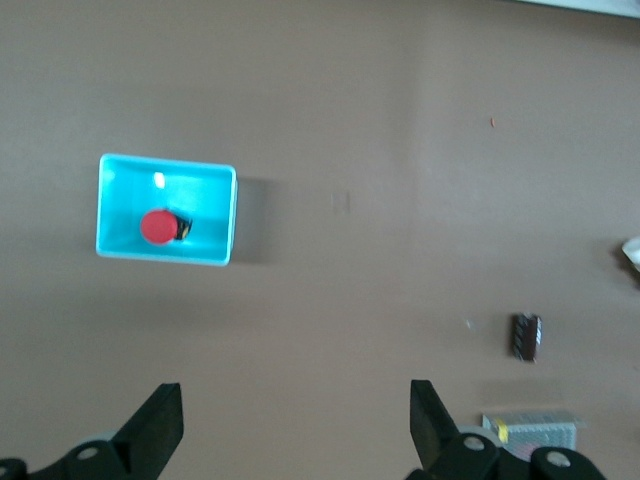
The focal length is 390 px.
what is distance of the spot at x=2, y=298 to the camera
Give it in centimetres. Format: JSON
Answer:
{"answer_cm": 48.2}
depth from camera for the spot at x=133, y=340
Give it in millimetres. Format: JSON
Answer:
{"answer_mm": 501}
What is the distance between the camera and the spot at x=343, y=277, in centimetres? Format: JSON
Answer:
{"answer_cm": 51.8}
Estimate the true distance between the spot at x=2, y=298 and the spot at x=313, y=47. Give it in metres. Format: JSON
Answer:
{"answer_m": 0.501}
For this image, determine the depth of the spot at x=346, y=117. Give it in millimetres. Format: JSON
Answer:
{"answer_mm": 497}
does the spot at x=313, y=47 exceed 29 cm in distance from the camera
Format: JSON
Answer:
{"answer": true}
